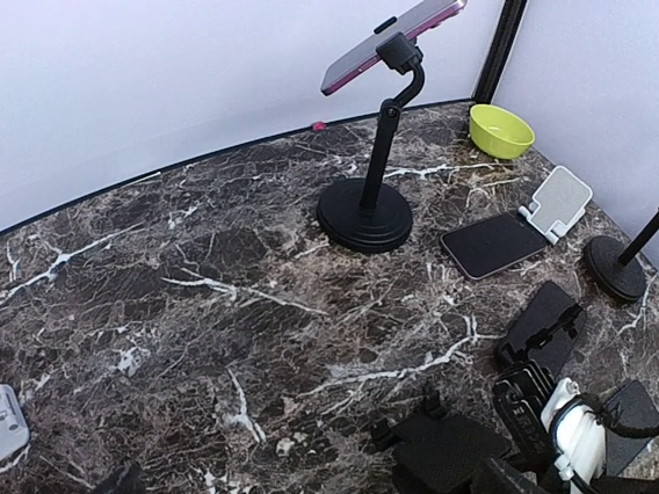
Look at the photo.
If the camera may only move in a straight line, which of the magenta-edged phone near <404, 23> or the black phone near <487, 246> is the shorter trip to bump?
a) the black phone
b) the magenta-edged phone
b)

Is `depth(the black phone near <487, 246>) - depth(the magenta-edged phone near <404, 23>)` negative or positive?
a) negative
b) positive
b)

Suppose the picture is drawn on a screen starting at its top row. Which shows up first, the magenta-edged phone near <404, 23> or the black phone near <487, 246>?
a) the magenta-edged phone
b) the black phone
a)

